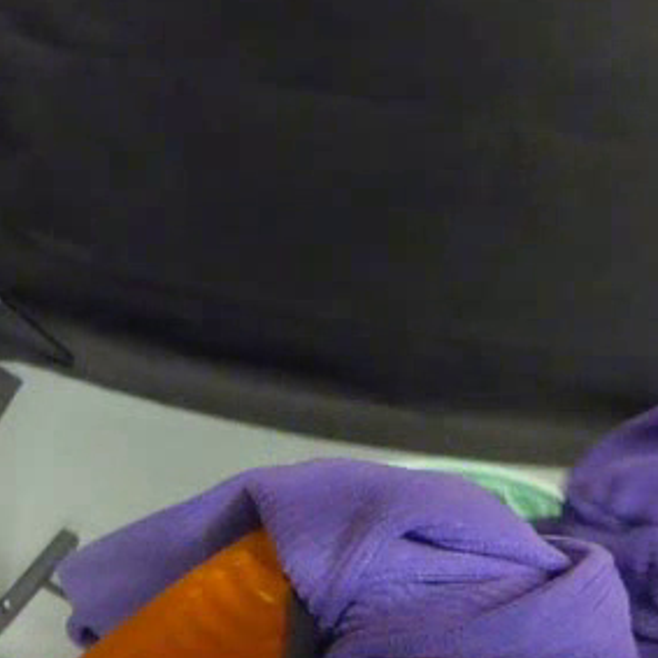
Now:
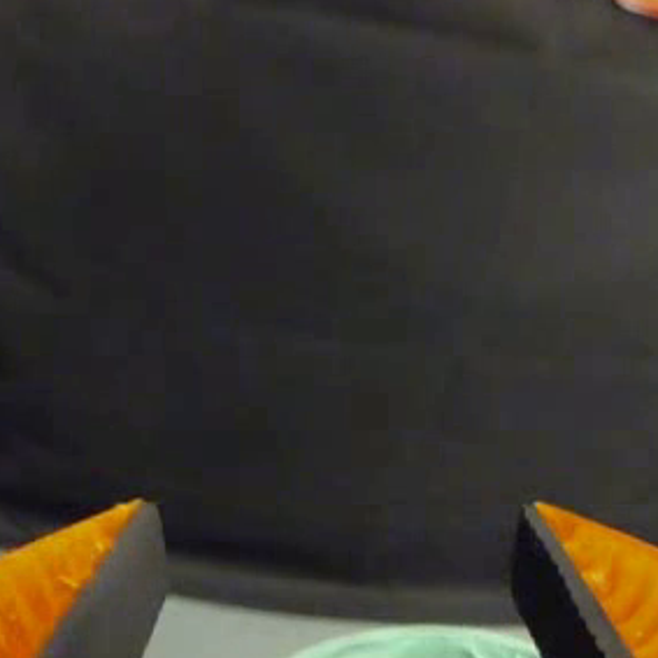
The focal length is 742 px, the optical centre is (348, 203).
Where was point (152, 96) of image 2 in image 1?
out of view
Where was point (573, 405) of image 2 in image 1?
[646, 208]
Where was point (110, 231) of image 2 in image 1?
out of view
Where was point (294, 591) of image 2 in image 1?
[329, 409]
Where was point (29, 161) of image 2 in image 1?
out of view
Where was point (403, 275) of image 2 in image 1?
[457, 35]
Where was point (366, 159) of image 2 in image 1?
out of view
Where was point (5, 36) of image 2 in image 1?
out of view
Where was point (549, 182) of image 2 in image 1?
out of view
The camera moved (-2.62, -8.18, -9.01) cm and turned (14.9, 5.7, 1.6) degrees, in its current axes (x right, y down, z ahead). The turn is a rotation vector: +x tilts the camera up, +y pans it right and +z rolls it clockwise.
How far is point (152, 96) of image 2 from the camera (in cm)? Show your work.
In image 1: out of view, so can't triangulate
Depth by eye ≈ 65.6 cm
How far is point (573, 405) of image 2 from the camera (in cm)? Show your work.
In image 1: (646, 208)
Lens distortion: too large to triangulate
Depth by eye ≈ 81.4 cm
